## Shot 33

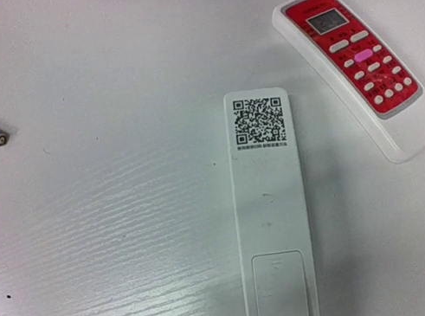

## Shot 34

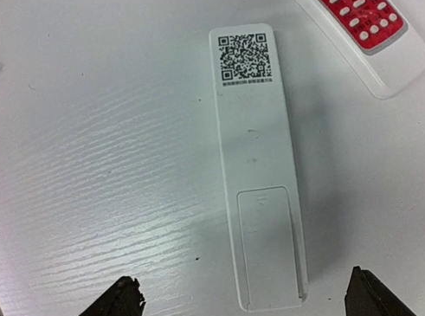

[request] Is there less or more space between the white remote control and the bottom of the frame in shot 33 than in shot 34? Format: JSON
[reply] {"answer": "less"}
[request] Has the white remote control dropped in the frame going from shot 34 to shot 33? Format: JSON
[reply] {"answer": "yes"}
